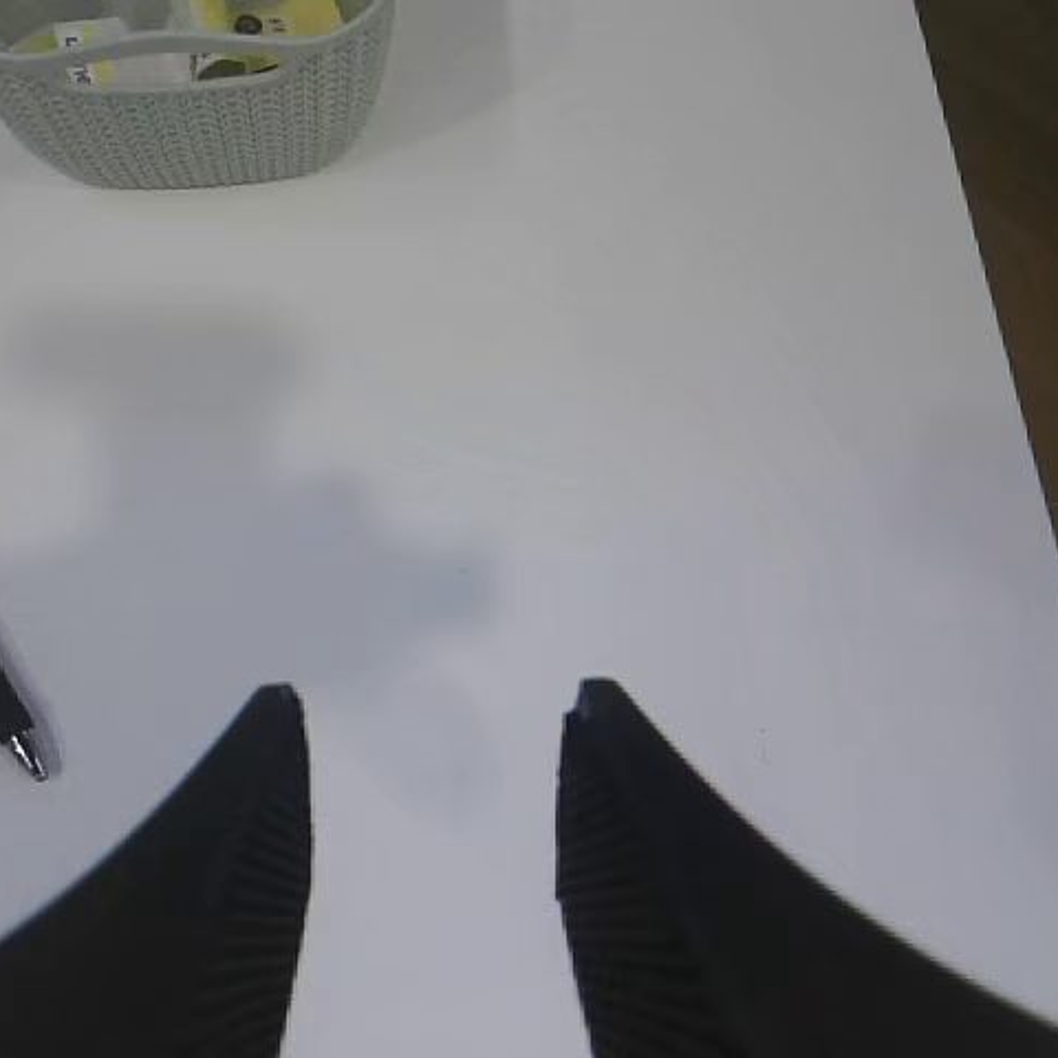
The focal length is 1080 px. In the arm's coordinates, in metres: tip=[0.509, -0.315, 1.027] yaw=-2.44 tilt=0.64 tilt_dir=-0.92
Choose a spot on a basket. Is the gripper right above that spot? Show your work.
Basket: at (162, 100)
Where the gripper would land: (390, 720)
Offset right in the image ≈ -0.073 m
Offset up in the image ≈ 0.193 m
Image right, in the arm's axes = (cos(yaw), sin(yaw)) = (cos(-2.44), sin(-2.44)) = (-0.764, -0.645)
Image up, in the arm's axes = (-sin(yaw), cos(yaw)) = (0.645, -0.764)
Move = offset right * image right + offset up * image up = -0.073 * (-0.764, -0.645) + 0.193 * (0.645, -0.764) = (0.180, -0.100) m
Goal = tip + move = (0.509, -0.315) + (0.180, -0.100) = (0.689, -0.415) m
Length of the move = sqrt(0.180^2 + (-0.100)^2) = 0.206 m
Lined up (within 0.02 m)? 0.206 >= 0.02, so no
